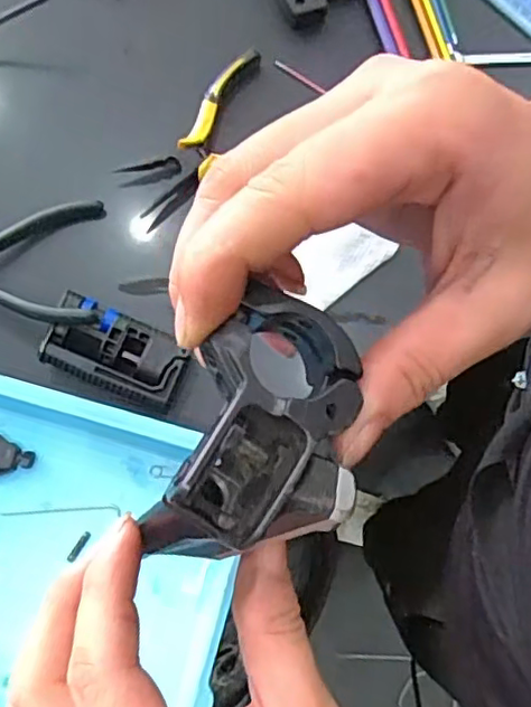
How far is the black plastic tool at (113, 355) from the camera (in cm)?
47.4
